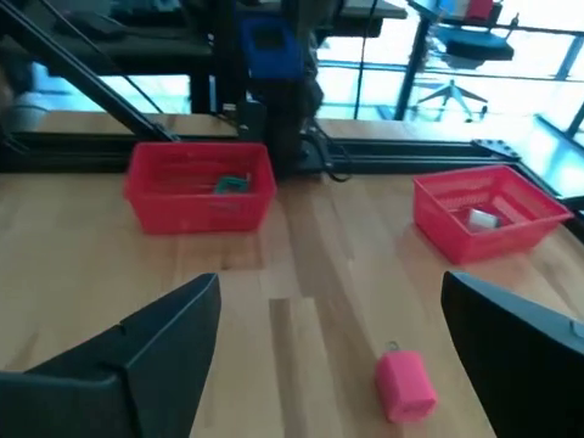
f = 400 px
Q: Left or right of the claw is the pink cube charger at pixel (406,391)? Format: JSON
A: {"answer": "right"}
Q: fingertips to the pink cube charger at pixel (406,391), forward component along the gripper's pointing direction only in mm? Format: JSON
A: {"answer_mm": 125}
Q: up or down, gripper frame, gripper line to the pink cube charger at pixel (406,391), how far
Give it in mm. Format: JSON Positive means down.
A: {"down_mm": 159}
